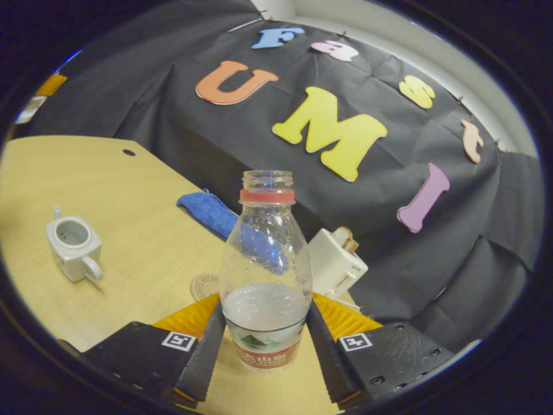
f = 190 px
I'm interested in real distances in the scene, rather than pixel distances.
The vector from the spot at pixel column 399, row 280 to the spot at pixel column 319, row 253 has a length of 427 mm.
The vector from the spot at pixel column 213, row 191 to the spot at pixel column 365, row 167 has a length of 569 mm.
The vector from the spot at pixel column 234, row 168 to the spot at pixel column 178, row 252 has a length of 419 mm.
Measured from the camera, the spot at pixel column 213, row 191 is 678 mm away.
